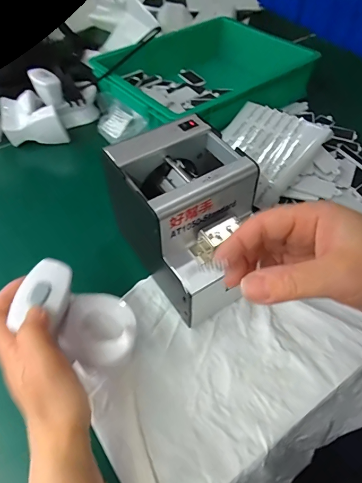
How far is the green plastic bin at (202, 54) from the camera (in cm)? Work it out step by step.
Opposite edges: (89, 63), (319, 55)
Physical span ≈ 43.6 cm
Apparent span = √((319 - 89)² + (63 - 55)²) = 230 px
Focal length ≈ 350 px
Distance = focal length × physical span / apparent span = 350 × 43.6 / 230 = 66.3 cm
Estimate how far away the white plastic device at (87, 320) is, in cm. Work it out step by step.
Opposite edges: (19, 286), (134, 345)
Physical span ≈ 11.9 cm
Apparent span = √((134 - 19)² + (345 - 286)²) = 129 px
Distance = focal length × physical span / apparent span = 350 × 11.9 / 129 = 32.3 cm
